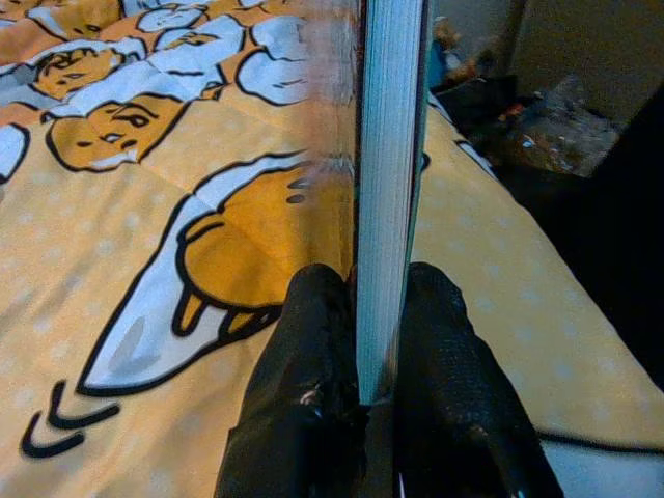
**Tell me the distance from the viewpoint to the thin book near (389, 156). I need it in centimeters.**
6.7 cm

**Of the two, the spot at pixel (530, 23) and the spot at pixel (225, 342), which is closest to the camera?**
the spot at pixel (225, 342)

**What's farther from the viewpoint: the spot at pixel (283, 94) or the spot at pixel (136, 422)?**
the spot at pixel (283, 94)

**Find the distance between the spot at pixel (145, 358) and the camera. I need it in centimeters.**
21.8 cm

**At what distance from the camera does the spot at pixel (149, 424) appear? I need it in centimeters.**
19.8 cm

**what is distance of the spot at pixel (35, 358) to the camera
I need it in centimeters.**
22.5 cm

**What's the distance between the spot at pixel (283, 94) and the spot at pixel (145, 358)? I need it in centimeters.**
28.7 cm

